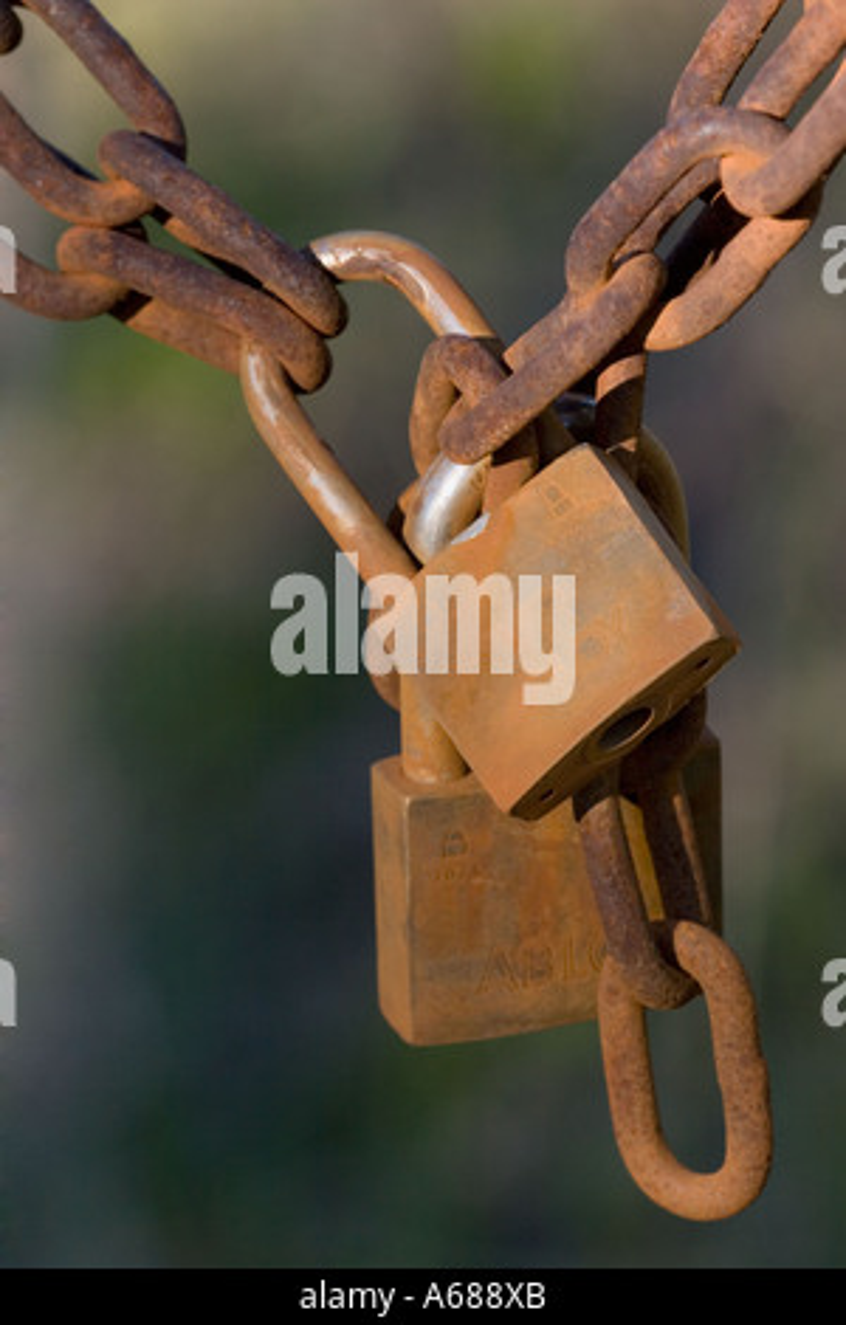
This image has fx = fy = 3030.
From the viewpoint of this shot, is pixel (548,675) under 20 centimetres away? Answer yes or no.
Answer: no
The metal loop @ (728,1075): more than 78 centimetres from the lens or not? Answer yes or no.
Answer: no
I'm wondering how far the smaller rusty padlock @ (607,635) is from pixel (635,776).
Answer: 4.7 centimetres
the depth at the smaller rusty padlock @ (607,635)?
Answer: 41.6 centimetres
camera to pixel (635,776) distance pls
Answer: 45.8 centimetres
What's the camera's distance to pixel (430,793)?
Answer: 46.6 centimetres
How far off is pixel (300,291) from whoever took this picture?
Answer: 42.9 centimetres
